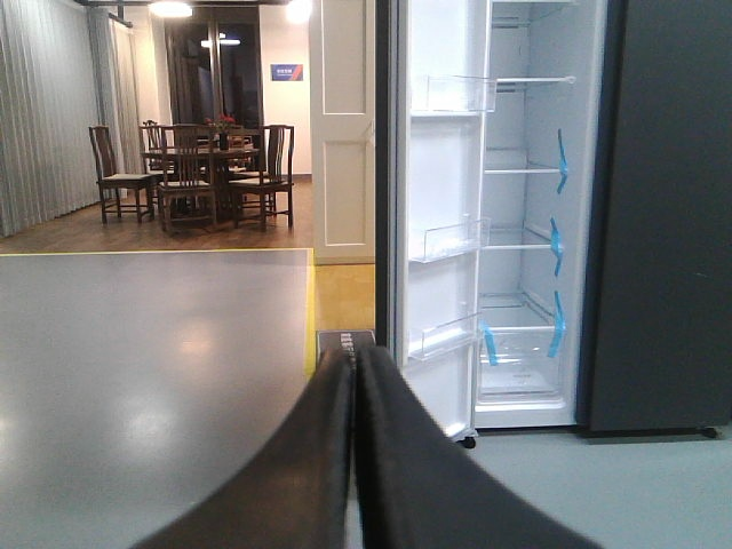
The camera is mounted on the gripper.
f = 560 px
Q: How far are the surface at (647, 63) and the surface at (581, 370) from each other? Answer in meters. Answer in a sentence.
A: As the crow flies, the surface at (647, 63) to the surface at (581, 370) is 0.94 metres.
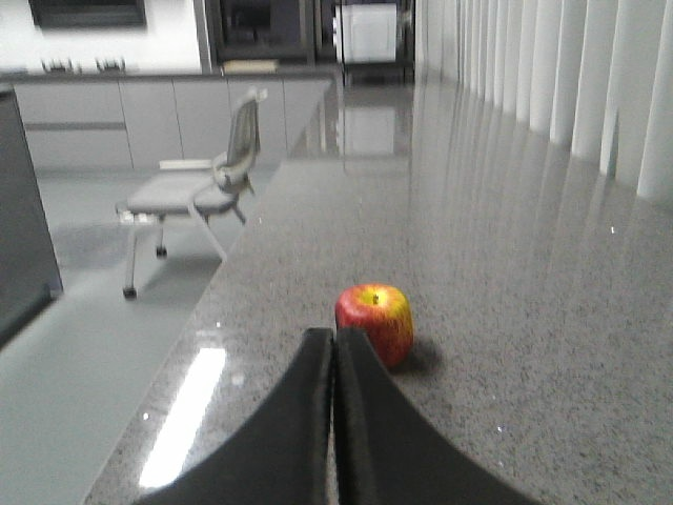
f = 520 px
Q: How far are the surface at (585, 467) and the surface at (539, 60) from each other? Answer in meters. Answer in a sentence.
A: As the crow flies, the surface at (585, 467) to the surface at (539, 60) is 1.29 metres.
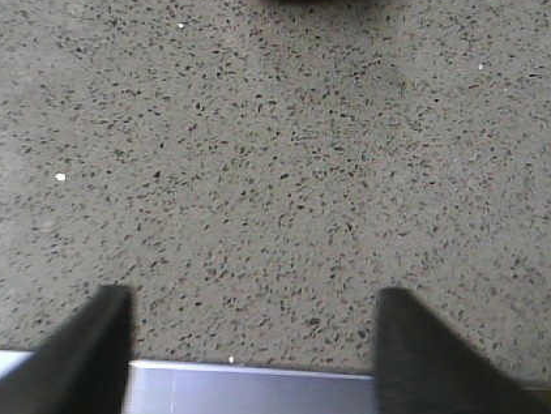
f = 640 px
Q: How far are the surface at (218, 118) and the surface at (247, 34) from each other? Answer in meters. Answer in a sentence.
A: As the crow flies, the surface at (218, 118) to the surface at (247, 34) is 0.05 metres.
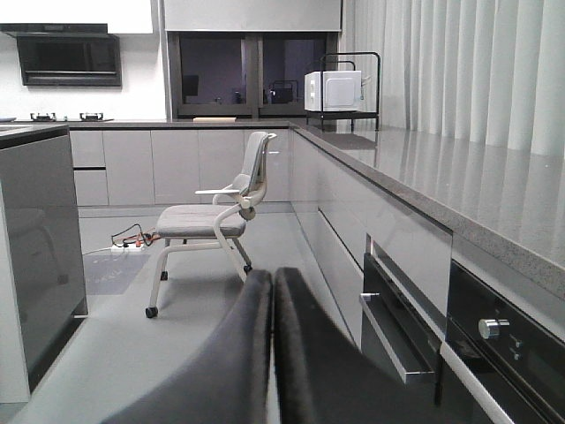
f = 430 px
Q: How far are the surface at (460, 363) and the surface at (440, 117) from each other? Answer in meters. Answer in a sentence.
A: As the crow flies, the surface at (460, 363) to the surface at (440, 117) is 1.83 metres.
